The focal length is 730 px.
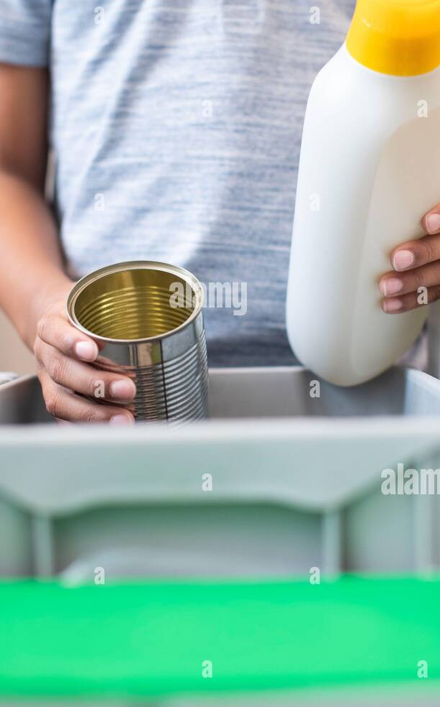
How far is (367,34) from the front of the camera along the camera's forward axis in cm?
39

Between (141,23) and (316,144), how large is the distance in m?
0.35

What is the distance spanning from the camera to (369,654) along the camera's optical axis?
28 centimetres

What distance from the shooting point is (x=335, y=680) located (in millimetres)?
262

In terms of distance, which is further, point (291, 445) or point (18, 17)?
point (18, 17)

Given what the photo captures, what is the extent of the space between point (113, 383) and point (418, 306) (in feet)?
0.70

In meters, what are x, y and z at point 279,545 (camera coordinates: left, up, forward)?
(-0.03, -0.09, 0.35)

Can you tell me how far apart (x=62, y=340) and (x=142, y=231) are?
289 mm

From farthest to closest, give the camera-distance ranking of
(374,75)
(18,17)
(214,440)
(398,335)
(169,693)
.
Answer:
(18,17) > (398,335) > (374,75) > (214,440) > (169,693)

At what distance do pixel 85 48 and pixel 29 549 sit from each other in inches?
21.4

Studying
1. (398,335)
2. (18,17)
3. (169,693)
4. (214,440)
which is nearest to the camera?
(169,693)

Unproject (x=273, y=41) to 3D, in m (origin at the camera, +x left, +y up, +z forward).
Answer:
(-0.05, 0.30, 0.69)

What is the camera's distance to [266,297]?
70cm

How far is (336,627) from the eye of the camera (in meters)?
0.29

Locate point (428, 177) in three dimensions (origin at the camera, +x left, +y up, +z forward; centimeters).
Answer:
(-12, 10, 43)

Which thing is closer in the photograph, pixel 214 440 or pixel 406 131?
pixel 214 440

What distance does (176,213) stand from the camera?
695 mm

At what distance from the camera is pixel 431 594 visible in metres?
0.31

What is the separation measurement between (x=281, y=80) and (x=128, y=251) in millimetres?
221

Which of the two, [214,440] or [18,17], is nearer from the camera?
[214,440]

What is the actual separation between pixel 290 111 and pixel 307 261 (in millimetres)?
276

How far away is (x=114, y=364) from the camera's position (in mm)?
433

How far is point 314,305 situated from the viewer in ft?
1.61
